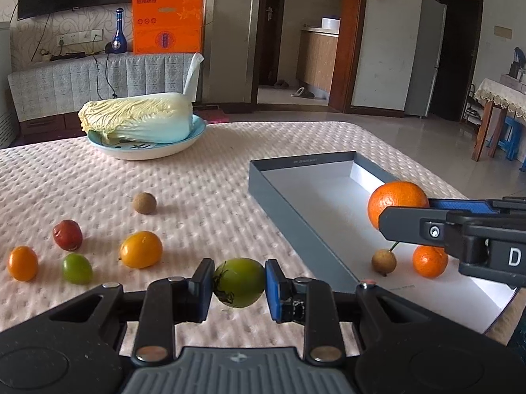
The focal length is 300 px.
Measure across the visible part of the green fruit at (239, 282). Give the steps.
Real size ≈ 2.4 cm
Edge pixels: (239, 258), (239, 308)
Apparent size = 308 - 258 = 50 px
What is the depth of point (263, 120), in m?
2.207
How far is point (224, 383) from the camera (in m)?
0.050
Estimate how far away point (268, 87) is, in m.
3.248
